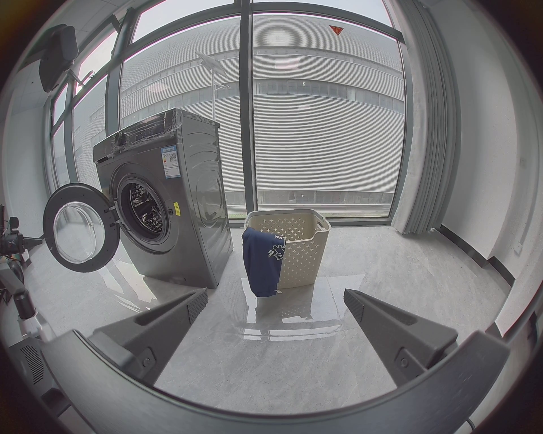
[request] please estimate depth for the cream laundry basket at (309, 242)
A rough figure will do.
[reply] approx. 60 cm
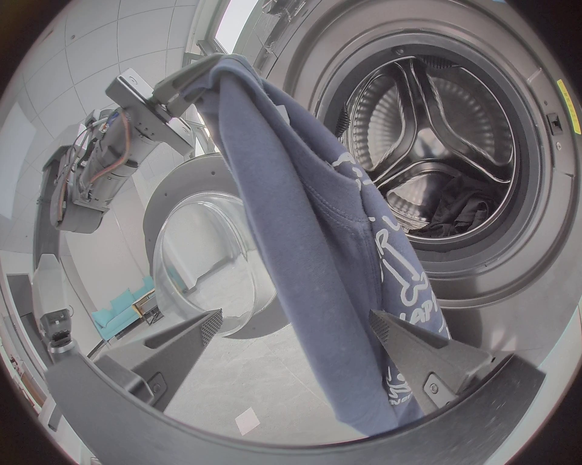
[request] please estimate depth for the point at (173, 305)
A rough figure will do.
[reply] approx. 28 cm
